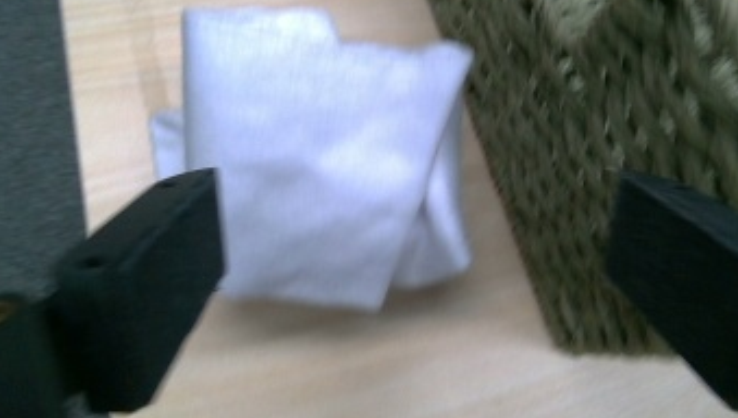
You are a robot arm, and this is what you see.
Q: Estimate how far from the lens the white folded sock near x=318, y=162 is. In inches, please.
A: 5.2 inches.
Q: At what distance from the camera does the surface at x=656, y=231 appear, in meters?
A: 0.080 meters.
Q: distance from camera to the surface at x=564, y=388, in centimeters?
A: 17.9 centimeters.
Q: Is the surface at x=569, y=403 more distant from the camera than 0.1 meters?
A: Yep.
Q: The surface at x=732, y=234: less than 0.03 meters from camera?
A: Nope.
